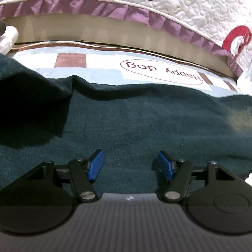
<question>Does the camera see the purple-trimmed quilt seen at 185,19 from a shorter distance than the dark teal garment seen at 146,124?</question>
<answer>No.</answer>
<question>Does the camera see the patchwork sheet seen at 69,60 from a shorter distance than the spot at pixel 81,167?</question>
<answer>No.</answer>
<question>Does the camera see the spot at pixel 189,100 from a shorter distance than the spot at pixel 64,55?</question>
<answer>Yes.</answer>
<question>Does the camera see the spot at pixel 108,114 from a shorter distance than the spot at pixel 64,159?</question>
<answer>No.</answer>
<question>Does the camera see the spot at pixel 124,48 from a shorter distance than the spot at pixel 76,11?</question>
<answer>No.</answer>
<question>Any idea how far the spot at pixel 108,114 is from the dark teal garment seen at 146,124? (Unit: mm) Reply in plain English.</question>
<answer>From the spot at pixel 108,114 to the dark teal garment seen at 146,124 it is 50 mm.</answer>
<question>Compute the norm of the vector from the purple-trimmed quilt seen at 185,19 to the patchwork sheet seen at 69,60. (Unit: mm) Reply in plain English.</question>
<answer>The distance from the purple-trimmed quilt seen at 185,19 to the patchwork sheet seen at 69,60 is 371 mm.</answer>
<question>The spot at pixel 124,48 from the spot at pixel 76,11, distance? (Unit: mm) Reply in plain English.</question>
<answer>Taking depth into account, the spot at pixel 124,48 and the spot at pixel 76,11 are 183 mm apart.</answer>
